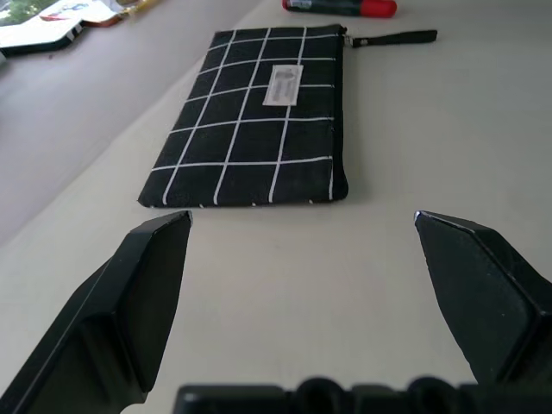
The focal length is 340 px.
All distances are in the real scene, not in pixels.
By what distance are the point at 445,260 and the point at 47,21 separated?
596mm

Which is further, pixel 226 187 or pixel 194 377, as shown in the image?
pixel 226 187

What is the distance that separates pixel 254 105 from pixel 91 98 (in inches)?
7.44

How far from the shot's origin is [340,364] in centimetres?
14.4

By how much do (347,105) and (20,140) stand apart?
0.296 m

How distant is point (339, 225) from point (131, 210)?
139 mm

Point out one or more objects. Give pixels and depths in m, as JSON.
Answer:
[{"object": "pouch", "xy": [258, 122], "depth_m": 0.241}]

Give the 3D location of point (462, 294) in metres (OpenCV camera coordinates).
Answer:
(0.044, 0.021, 0.078)

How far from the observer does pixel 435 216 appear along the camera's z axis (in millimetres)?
93

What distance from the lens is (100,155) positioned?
27.3cm

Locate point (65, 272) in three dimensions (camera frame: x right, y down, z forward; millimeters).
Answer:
(-127, 40, 203)

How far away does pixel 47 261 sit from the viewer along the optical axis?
0.692 ft

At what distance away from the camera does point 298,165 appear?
208 millimetres

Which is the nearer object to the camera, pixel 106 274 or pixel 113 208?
pixel 106 274

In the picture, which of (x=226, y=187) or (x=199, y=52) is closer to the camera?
(x=226, y=187)

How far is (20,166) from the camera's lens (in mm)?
283

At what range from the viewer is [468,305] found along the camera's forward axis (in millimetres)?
76

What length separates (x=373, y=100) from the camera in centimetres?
25.3
